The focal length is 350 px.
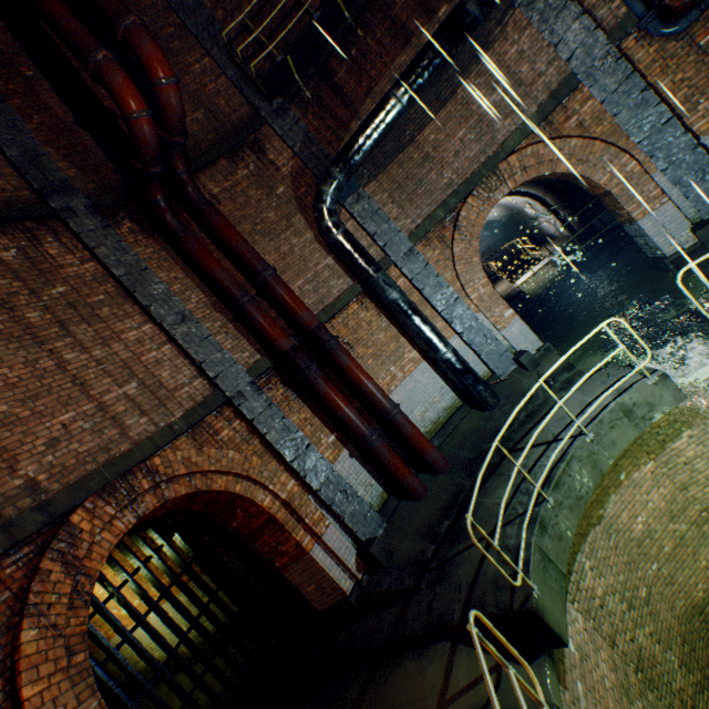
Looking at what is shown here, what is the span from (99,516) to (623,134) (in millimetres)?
11861

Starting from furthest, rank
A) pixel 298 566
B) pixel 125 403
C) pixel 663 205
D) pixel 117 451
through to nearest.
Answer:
1. pixel 663 205
2. pixel 298 566
3. pixel 125 403
4. pixel 117 451

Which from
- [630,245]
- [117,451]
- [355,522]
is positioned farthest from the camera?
[630,245]

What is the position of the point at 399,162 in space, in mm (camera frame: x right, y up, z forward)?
(1175, 5032, 9281)

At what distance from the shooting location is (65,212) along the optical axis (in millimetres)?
7031

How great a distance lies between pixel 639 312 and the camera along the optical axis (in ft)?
27.5

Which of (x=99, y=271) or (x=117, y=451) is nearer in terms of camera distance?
(x=117, y=451)

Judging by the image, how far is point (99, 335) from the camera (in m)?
6.38

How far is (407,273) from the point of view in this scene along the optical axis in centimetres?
930

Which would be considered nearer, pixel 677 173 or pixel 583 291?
pixel 677 173

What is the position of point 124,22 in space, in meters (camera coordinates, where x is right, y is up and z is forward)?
(-3.99, 5.77, 6.16)

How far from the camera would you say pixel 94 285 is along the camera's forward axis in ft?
22.4

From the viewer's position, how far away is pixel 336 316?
907cm

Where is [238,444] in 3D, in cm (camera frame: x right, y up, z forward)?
(-224, -175, 687)

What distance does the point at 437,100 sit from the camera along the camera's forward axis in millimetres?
8766

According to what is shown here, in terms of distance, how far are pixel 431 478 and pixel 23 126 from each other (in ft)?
37.3

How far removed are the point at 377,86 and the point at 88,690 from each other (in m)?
12.1

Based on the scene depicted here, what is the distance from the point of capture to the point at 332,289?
362 inches

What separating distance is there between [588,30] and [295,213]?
7.16 meters

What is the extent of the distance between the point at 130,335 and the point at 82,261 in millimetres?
1795

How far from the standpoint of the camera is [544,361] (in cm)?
890

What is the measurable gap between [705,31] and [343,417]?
9.84m

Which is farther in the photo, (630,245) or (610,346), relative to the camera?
(630,245)
